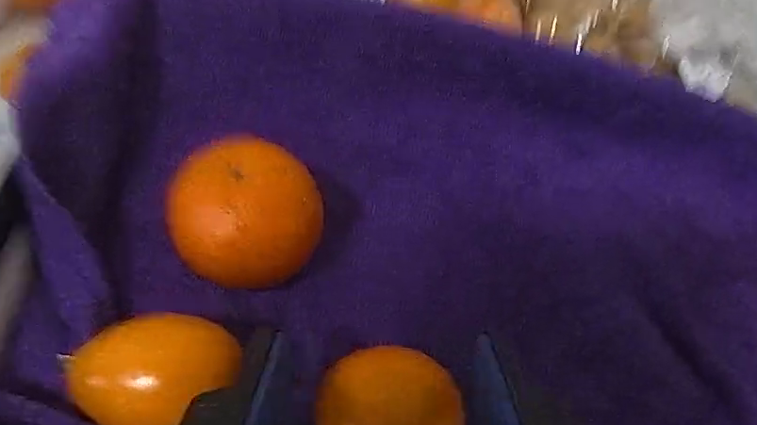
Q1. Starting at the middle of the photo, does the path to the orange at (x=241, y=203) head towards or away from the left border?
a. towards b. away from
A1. a.

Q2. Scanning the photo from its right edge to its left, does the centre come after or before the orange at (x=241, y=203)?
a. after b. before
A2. b.

